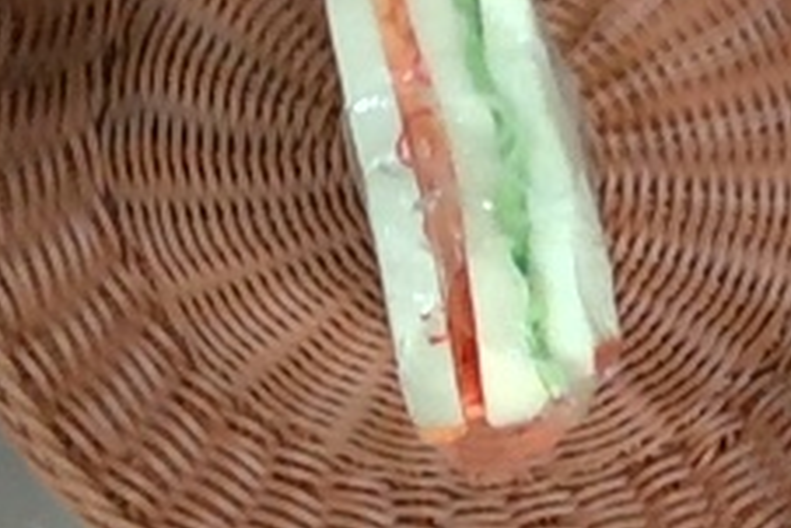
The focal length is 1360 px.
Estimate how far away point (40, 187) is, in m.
0.387
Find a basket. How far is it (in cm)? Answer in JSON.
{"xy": [764, 8], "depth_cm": 38.1}
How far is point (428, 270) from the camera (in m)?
0.301
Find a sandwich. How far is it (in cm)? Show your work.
Position in the image: (460, 106)
Endpoints: (366, 187), (579, 144)
Size in pixels = √((579 − 366)² + (187 − 144)²) = 217 px
Physical size ≈ 5.1 cm
Distance from the camera = focal length × physical size ÷ size in pixels = 1360 × 5.1 ÷ 217 = 32.0 cm
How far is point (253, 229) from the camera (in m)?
0.404
